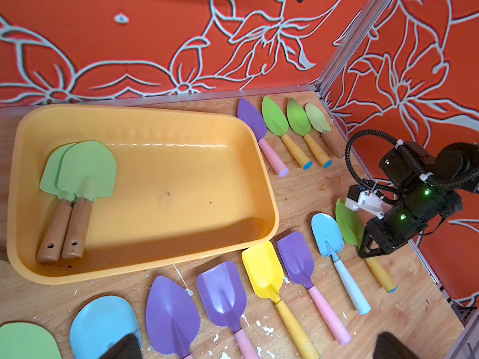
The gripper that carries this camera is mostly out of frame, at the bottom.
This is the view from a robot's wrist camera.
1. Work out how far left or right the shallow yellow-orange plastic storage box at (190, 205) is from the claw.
Left by 118 mm.
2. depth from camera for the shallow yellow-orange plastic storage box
~441 mm.
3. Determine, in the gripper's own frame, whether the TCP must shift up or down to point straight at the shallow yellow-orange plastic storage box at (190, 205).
Down.
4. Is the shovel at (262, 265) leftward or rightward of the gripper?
Right.
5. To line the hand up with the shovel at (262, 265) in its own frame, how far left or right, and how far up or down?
Right by 13 mm and down by 194 mm.
